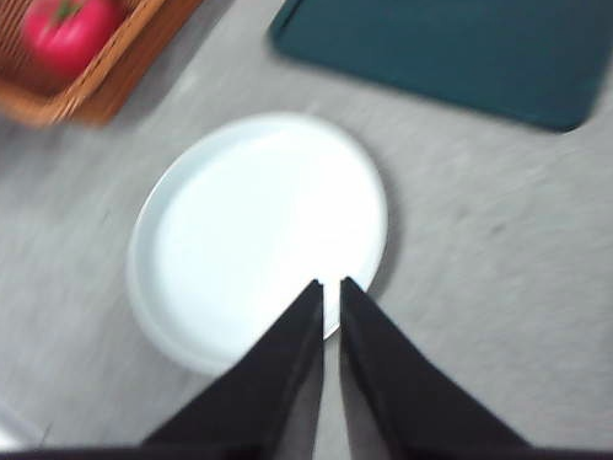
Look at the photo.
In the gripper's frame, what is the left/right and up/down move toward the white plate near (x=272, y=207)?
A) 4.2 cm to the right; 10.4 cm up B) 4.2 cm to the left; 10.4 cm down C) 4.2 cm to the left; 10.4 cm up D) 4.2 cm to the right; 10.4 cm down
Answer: B
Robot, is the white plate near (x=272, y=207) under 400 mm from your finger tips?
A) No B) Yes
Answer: B
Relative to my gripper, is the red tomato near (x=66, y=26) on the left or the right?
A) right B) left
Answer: B
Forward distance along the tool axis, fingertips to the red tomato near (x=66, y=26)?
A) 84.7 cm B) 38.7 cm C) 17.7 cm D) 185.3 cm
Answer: B
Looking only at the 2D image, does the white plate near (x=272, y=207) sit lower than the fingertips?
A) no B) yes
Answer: A
